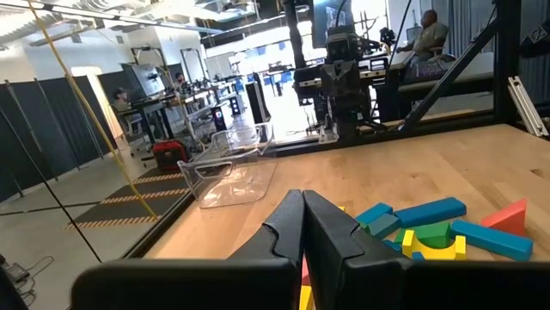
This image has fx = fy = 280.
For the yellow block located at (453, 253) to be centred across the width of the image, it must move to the left.
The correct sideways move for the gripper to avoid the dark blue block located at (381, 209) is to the left.
